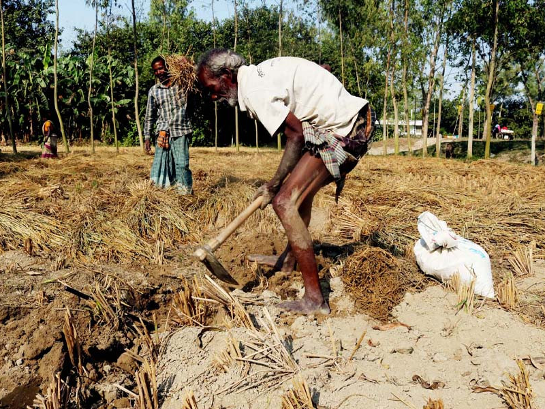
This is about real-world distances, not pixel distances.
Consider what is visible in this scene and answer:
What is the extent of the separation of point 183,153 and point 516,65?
68.0 ft

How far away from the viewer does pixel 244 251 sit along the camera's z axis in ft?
11.5

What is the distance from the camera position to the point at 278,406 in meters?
1.76

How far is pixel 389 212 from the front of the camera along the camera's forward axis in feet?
14.8

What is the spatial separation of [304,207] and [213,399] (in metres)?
1.39

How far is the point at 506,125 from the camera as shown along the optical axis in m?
53.5

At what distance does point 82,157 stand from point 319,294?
330 inches

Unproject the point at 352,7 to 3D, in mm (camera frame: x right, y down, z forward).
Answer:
(3442, -8472, 19129)

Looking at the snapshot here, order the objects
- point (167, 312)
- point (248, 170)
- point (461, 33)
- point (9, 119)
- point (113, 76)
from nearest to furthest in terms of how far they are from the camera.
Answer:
point (167, 312) → point (248, 170) → point (9, 119) → point (461, 33) → point (113, 76)

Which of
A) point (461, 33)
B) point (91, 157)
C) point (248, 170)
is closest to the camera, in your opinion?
point (248, 170)

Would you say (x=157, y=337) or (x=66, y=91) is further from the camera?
(x=66, y=91)

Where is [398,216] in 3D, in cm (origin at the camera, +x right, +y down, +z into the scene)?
(124, 12, 437)

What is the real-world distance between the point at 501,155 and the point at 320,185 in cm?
2305

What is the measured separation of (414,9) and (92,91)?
13.4m

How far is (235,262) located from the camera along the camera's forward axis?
10.9 feet

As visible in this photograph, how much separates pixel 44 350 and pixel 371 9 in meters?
17.3

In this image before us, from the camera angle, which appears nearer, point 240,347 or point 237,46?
point 240,347

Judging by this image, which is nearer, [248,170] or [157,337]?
[157,337]

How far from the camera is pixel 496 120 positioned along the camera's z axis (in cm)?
5154

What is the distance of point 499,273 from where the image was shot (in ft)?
10.4

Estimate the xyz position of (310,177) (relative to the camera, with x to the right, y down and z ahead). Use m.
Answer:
(0.22, -0.15, 2.53)

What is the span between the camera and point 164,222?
4114mm

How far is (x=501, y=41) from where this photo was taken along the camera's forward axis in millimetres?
16032
